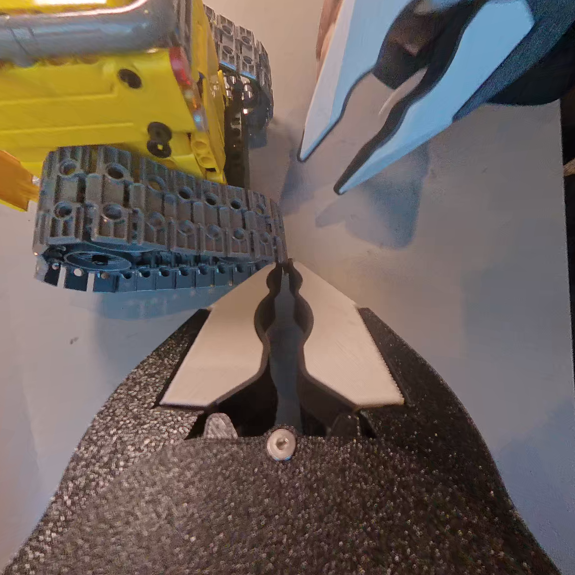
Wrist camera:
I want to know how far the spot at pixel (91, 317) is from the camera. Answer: 15.7 cm
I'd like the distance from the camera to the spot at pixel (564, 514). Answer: 14.2 cm
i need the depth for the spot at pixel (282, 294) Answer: 16.6 cm
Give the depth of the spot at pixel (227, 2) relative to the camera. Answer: 22.4 cm
